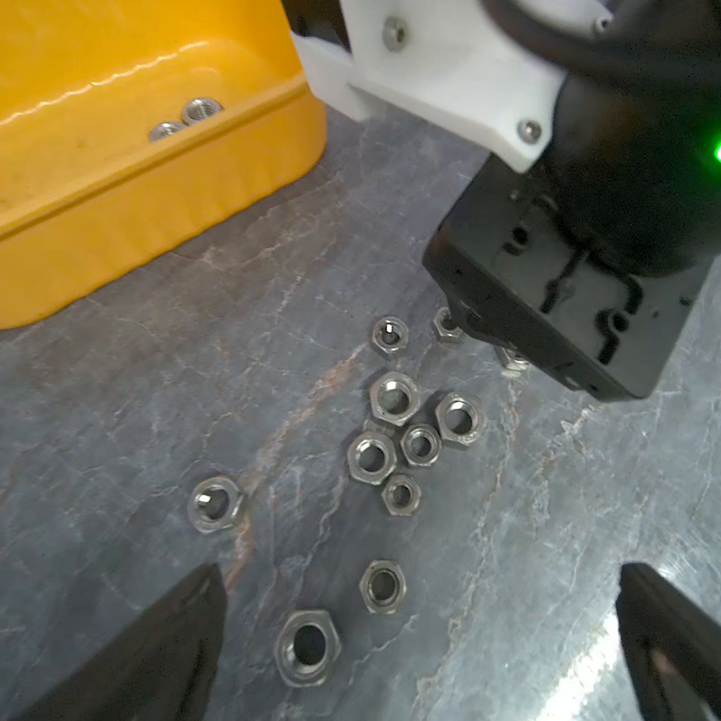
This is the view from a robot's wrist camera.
Does the nut at (308, 647) fit in 5 centimetres of space side to side? Return a boolean.
True
How long would a straight line from the yellow storage box at (8, 191) to the nut at (308, 647) be?
Approx. 28.5 centimetres
What's farther from the viewpoint: the nut at (308, 647) or the yellow storage box?
The yellow storage box
